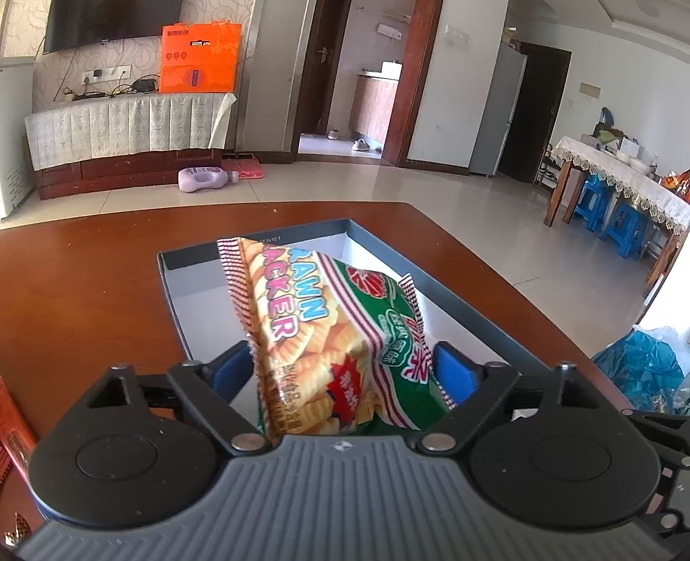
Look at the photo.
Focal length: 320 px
**Estimate the real-world distance between point (465, 124) and point (476, 128). Give it in metres.**
~0.18m

**For this image, determine the depth of point (442, 174). Give it in metres.**
~2.82m

**Point (484, 14) is how far from point (318, 191)? Give it in metres.**
~2.35m

**In this image, which is closer: point (312, 57) or point (465, 124)?**
Point (312, 57)

